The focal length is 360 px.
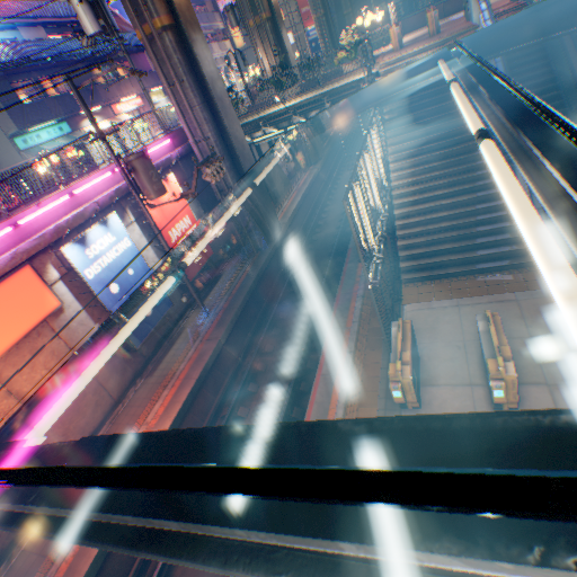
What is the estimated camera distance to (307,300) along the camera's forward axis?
54.3 ft

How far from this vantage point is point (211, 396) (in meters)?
13.0

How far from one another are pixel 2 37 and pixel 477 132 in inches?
1285

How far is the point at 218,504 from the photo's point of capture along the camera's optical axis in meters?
0.94

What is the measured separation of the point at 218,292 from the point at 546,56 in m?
16.3

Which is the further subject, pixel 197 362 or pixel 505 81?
pixel 197 362

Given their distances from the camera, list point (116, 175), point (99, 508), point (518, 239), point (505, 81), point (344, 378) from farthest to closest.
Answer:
point (116, 175) > point (518, 239) > point (344, 378) > point (505, 81) > point (99, 508)

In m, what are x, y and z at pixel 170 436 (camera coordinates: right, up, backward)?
(-0.41, -0.51, -1.25)

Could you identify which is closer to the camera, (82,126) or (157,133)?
(82,126)

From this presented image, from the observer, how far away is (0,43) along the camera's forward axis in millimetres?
20864

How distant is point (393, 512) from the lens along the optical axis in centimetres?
74

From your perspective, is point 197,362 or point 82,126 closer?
point 197,362

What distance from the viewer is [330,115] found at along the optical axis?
273 inches

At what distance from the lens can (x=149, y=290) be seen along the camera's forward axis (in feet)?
11.1

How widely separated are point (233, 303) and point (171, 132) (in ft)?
32.1

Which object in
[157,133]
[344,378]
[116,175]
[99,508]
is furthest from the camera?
[157,133]

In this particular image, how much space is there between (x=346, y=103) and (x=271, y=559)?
7.10 metres

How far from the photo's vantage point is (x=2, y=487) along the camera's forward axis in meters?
1.56

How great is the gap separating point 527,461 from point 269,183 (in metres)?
26.5

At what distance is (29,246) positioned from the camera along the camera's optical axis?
34.4 feet

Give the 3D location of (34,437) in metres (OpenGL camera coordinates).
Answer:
(-1.63, -0.95, -2.26)

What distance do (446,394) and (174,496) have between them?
906 cm

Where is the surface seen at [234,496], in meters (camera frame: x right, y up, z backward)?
(-0.14, -0.53, -0.94)
